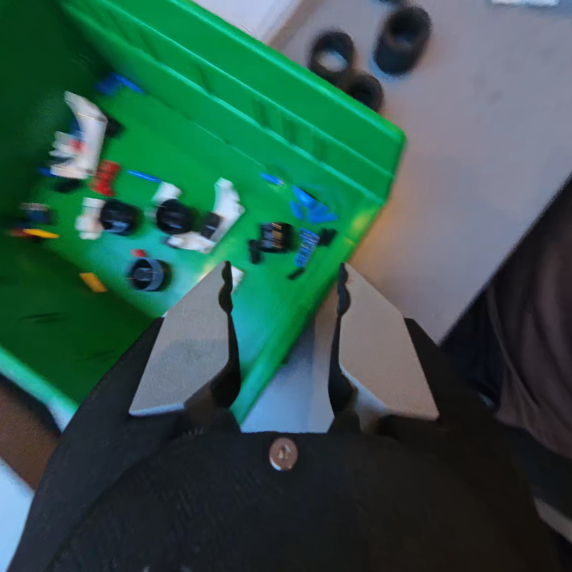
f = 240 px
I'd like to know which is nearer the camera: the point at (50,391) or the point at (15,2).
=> the point at (50,391)
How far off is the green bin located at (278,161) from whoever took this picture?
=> 0.195 m
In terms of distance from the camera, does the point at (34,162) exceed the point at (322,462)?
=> yes
